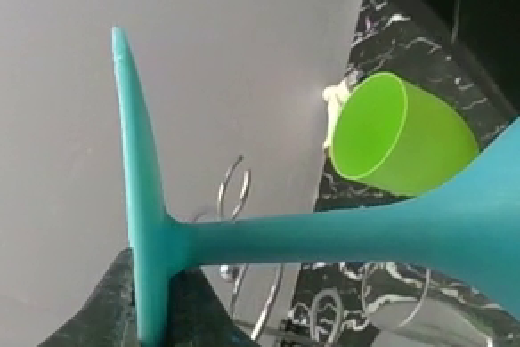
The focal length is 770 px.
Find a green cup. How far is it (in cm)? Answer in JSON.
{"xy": [403, 139], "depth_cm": 53.0}
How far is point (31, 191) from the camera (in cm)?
77.7
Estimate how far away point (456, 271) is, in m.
0.132
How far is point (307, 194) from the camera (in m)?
0.904
